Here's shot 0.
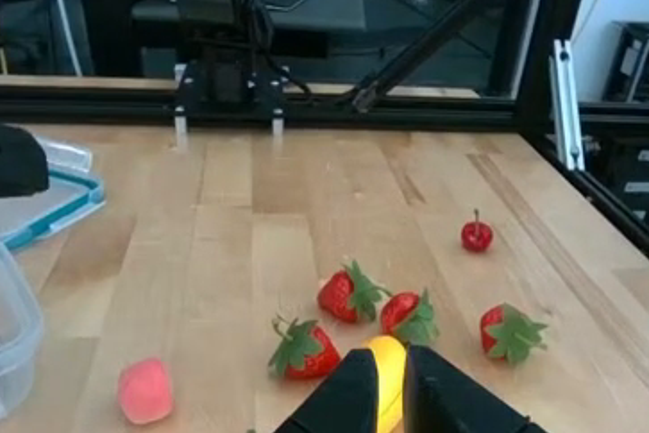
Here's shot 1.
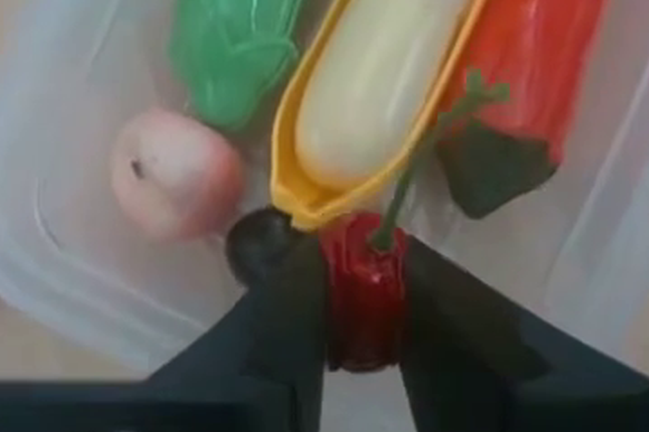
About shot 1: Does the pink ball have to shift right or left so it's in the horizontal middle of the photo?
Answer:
right
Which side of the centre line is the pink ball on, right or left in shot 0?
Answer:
left
